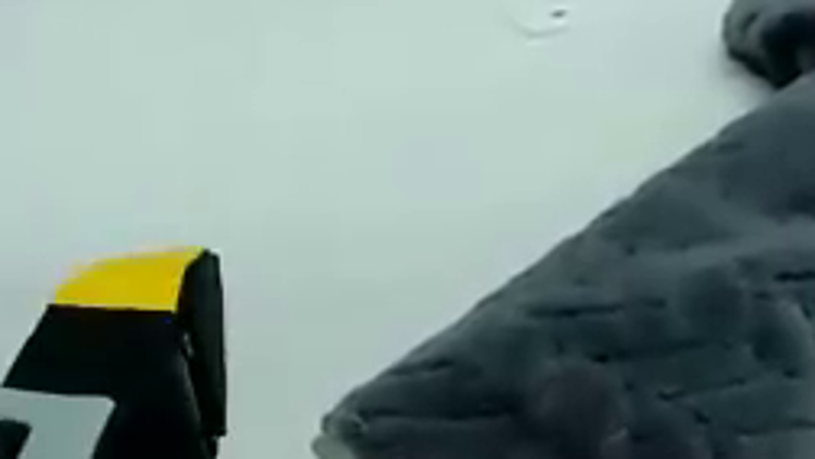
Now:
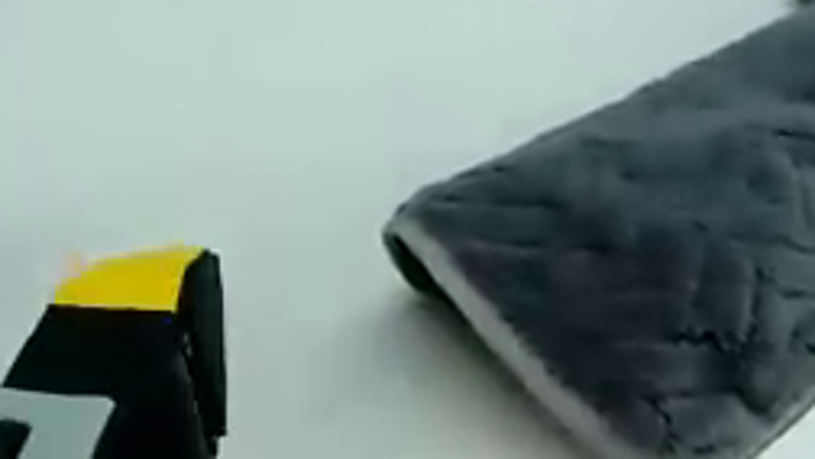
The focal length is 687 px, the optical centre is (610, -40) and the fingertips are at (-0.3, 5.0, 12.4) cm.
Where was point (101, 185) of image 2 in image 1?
[108, 232]
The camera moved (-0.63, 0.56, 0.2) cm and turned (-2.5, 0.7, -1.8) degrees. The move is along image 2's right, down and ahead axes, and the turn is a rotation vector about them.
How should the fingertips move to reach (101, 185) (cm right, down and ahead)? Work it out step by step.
Match in image 1: (108, 232)
Lens distortion: too large to triangulate
Estimated depth ≈ 21.1 cm
Right of the camera ≈ -20.7 cm
Down from the camera ≈ 9.1 cm
Offset = (right, down, depth) - fingertips = (-20.7, 9.1, 21.1) - (-0.3, 5.0, 12.4) = (-20.4, 4.1, 8.7) cm
Between the fingers? no
